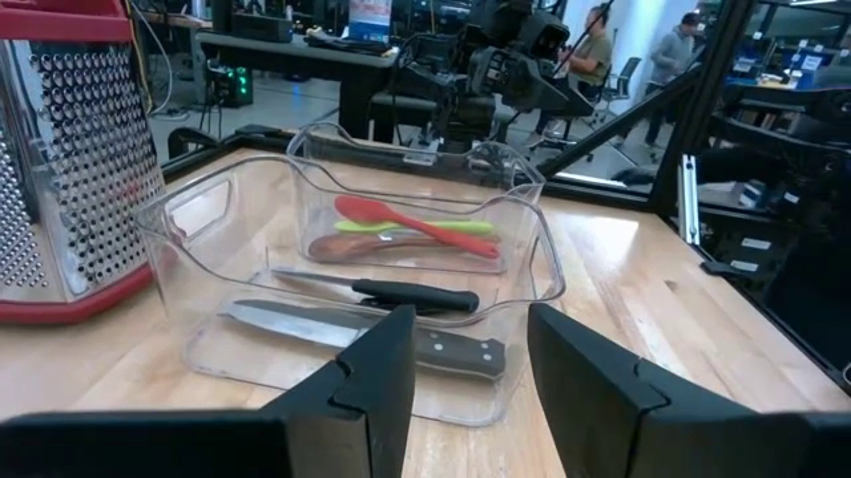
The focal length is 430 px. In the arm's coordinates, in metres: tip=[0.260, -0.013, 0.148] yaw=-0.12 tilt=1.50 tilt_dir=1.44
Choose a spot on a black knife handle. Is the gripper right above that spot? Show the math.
Black knife handle: at (400, 292)
Going straight down, the gripper lands: below the picture
Gap right in the picture ≈ -0.016 m
Gap up in the picture ≈ 0.216 m
Picture right, in the arm's axes = (cos(yaw), sin(yaw)) = (cos(-0.12), sin(-0.12)) = (0.993, -0.120)
Picture up, in the arm's axes = (-sin(yaw), cos(yaw)) = (0.120, 0.993)
Move = gap right × picture right + gap up × picture up = -0.016 × (0.993, -0.120) + 0.216 × (0.120, 0.993) = (0.010, 0.216) m
Goal = tip + move = (0.260, -0.013) + (0.010, 0.216) = (0.270, 0.203) m
Distance to move = √(0.010² + 0.216²) = 0.216 m
Lined up (within 0.02 m)? 0.216 ≥ 0.02, so no
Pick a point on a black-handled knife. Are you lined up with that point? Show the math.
Black-handled knife: at (450, 352)
Going straight down, the gripper lands: below the picture
Gap right in the picture ≈ 0.024 m
Gap up in the picture ≈ 0.157 m
Picture right, in the arm's axes = (cos(yaw), sin(yaw)) = (cos(-0.12), sin(-0.12)) = (0.993, -0.120)
Picture up, in the arm's axes = (-sin(yaw), cos(yaw)) = (0.120, 0.993)
Move = gap right × picture right + gap up × picture up = 0.024 × (0.993, -0.120) + 0.157 × (0.120, 0.993) = (0.043, 0.153) m
Goal = tip + move = (0.260, -0.013) + (0.043, 0.153) = (0.303, 0.140) m
Distance to move = √(0.043² + 0.153²) = 0.159 m
Lined up (within 0.02 m)? 0.159 ≥ 0.02, so no
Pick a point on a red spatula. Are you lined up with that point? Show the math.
Red spatula: at (362, 210)
Going straight down, the gripper lands: below the picture
Gap right in the picture ≈ -0.071 m
Gap up in the picture ≈ 0.382 m
Picture right, in the arm's axes = (cos(yaw), sin(yaw)) = (cos(-0.12), sin(-0.12)) = (0.993, -0.120)
Picture up, in the arm's axes = (-sin(yaw), cos(yaw)) = (0.120, 0.993)
Move = gap right × picture right + gap up × picture up = -0.071 × (0.993, -0.120) + 0.382 × (0.120, 0.993) = (-0.025, 0.388) m
Goal = tip + move = (0.260, -0.013) + (-0.025, 0.388) = (0.235, 0.375) m
Distance to move = √((-0.025)² + 0.388²) = 0.389 m
Lined up (within 0.02 m)? 0.389 ≥ 0.02, so no
